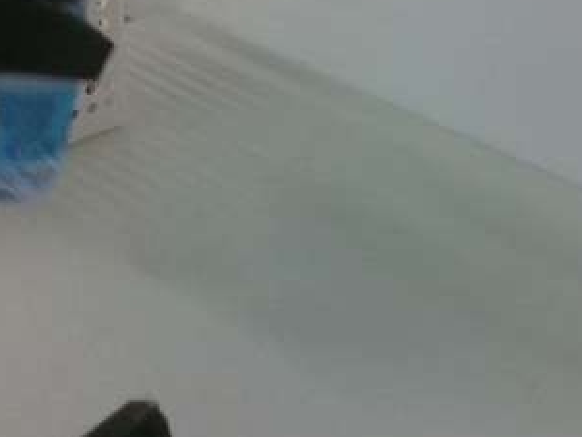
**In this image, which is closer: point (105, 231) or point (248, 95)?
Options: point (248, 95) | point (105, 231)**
point (105, 231)

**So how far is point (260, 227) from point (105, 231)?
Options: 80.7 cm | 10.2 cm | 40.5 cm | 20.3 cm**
10.2 cm

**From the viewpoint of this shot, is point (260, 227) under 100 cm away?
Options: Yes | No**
Yes

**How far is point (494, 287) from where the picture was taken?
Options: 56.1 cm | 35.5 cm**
56.1 cm

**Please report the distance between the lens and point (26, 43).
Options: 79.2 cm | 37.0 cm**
37.0 cm

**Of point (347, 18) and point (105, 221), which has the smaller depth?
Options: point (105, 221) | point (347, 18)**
point (105, 221)

